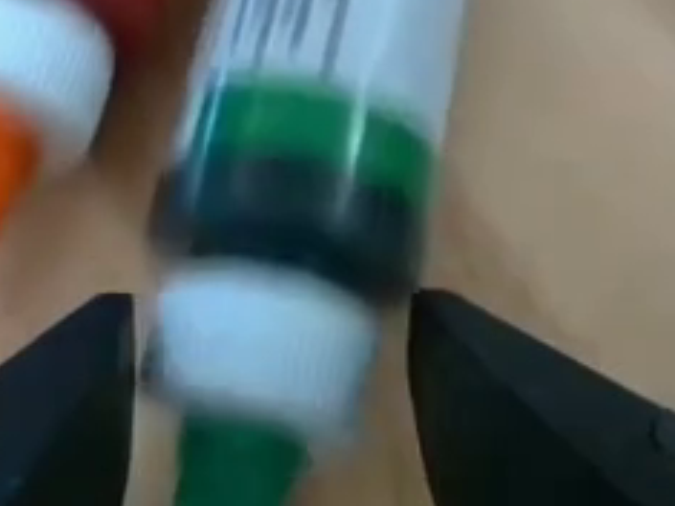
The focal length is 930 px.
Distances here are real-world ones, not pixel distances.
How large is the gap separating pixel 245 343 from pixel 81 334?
0.062 ft

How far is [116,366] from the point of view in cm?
8.9

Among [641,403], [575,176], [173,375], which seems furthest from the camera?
[575,176]

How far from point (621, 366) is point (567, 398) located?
0.189ft

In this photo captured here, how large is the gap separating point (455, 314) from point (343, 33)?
3.6 centimetres

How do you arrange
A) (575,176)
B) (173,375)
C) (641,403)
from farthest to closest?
(575,176)
(173,375)
(641,403)

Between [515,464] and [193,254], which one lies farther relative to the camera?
[193,254]

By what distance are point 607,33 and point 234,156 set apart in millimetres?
78

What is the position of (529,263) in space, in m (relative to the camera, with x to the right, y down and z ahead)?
(0.027, 0.001, 0.140)

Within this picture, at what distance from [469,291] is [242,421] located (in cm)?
4.7

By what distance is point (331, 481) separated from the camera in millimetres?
126

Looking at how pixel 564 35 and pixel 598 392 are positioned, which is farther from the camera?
pixel 564 35

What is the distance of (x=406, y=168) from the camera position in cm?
11.1

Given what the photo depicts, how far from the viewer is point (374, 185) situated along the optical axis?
0.352 feet

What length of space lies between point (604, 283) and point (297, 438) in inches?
2.22

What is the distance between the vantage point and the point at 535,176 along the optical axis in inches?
5.71

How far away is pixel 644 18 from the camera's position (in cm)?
15.7

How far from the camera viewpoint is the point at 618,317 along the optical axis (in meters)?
0.138

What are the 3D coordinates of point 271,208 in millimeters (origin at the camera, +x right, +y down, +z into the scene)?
(-8, -5, 103)

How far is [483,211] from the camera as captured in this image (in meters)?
0.142

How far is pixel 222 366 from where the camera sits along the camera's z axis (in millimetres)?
100

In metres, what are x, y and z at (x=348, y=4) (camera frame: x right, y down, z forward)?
(0.001, -0.030, 0.113)
